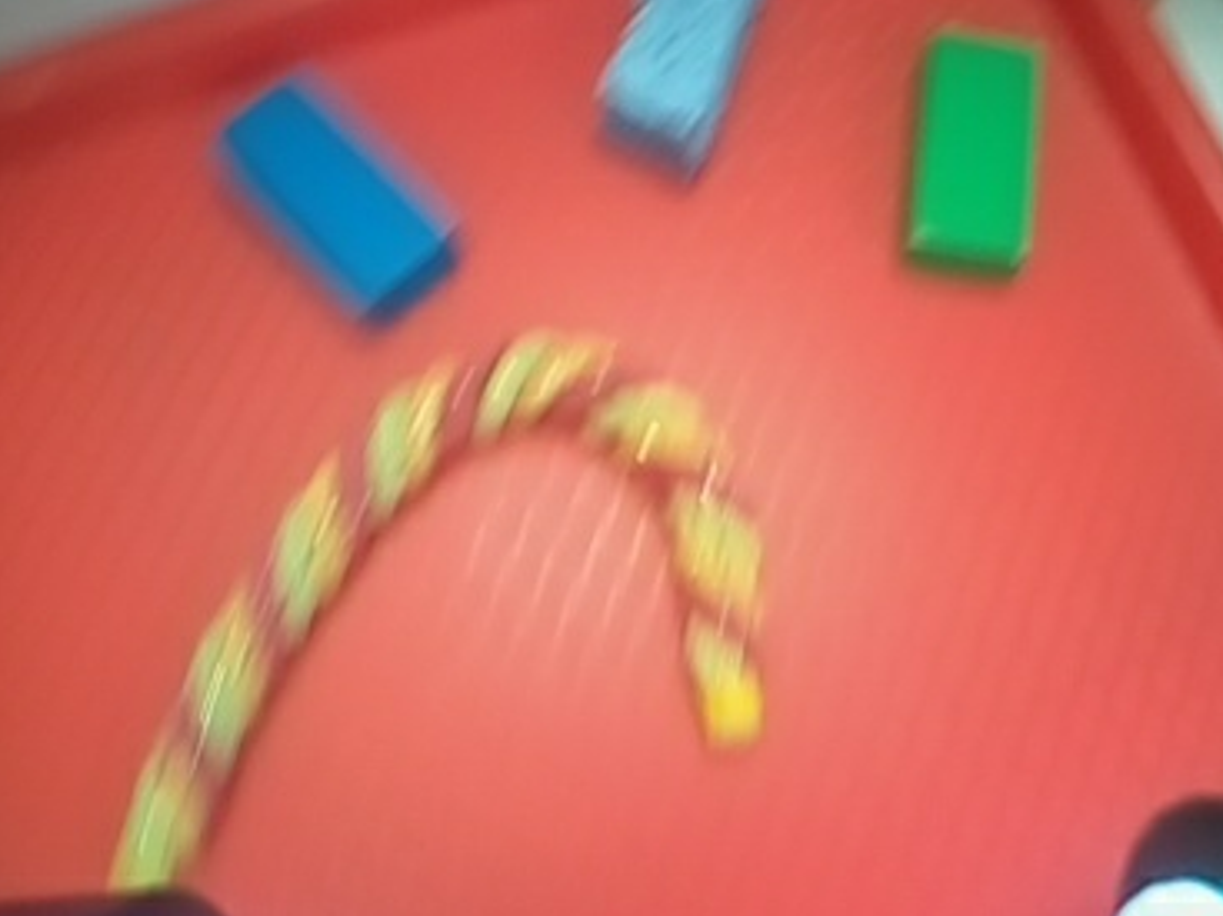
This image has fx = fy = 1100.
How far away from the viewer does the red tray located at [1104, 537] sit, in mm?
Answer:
I'd estimate 267 mm.
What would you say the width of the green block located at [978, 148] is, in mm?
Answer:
I'd put it at 31 mm.
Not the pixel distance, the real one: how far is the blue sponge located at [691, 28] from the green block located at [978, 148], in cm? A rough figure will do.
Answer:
I'd say 8 cm.
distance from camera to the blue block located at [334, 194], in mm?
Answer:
Roughly 258 mm.
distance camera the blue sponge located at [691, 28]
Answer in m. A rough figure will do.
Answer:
The blue sponge located at [691, 28] sits about 0.27 m away.
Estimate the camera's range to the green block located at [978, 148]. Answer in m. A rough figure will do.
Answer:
Close to 0.27 m.
